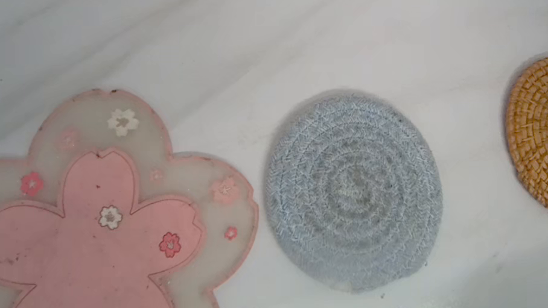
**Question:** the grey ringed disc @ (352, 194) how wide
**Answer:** 10.7 centimetres

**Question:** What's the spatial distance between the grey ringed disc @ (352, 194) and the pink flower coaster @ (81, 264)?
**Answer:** 14.0 centimetres

